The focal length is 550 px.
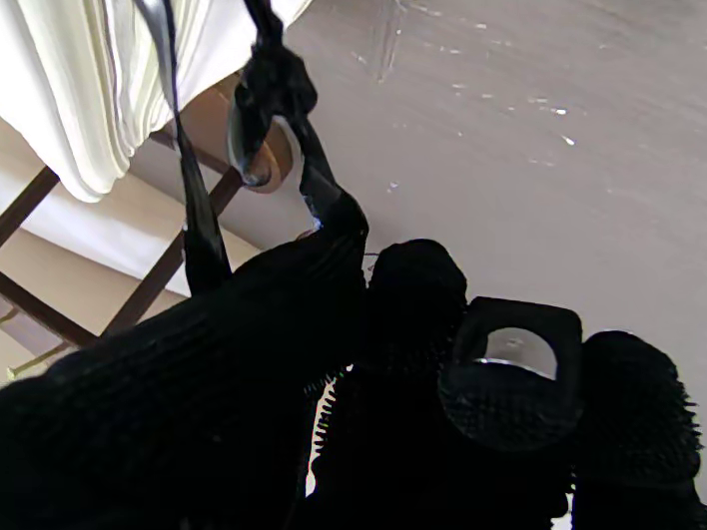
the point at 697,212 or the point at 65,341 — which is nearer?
the point at 697,212

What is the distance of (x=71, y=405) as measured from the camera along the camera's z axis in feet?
0.19

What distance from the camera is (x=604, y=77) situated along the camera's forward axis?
0.17 meters

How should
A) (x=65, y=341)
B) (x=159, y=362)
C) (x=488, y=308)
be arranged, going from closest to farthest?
(x=159, y=362)
(x=488, y=308)
(x=65, y=341)

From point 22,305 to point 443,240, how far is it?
0.889ft

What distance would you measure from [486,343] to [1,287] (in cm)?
36.2

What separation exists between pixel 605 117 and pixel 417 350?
0.12 metres

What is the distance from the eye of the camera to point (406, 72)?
0.21m

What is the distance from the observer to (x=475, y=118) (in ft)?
0.71

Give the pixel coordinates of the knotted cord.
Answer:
(276, 92)

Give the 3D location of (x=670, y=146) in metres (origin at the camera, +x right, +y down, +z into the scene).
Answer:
(0.097, -0.036, 0.175)

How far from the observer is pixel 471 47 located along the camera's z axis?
186mm

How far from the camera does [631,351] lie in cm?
9.8

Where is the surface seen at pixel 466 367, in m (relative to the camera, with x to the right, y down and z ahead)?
(0.018, 0.017, 0.088)

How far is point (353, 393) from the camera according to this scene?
0.10 meters

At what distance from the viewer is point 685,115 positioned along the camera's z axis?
0.16 meters

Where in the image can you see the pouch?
[46, 23]

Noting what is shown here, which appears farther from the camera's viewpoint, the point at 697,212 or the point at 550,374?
the point at 697,212

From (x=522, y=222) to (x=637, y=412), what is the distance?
0.18 metres
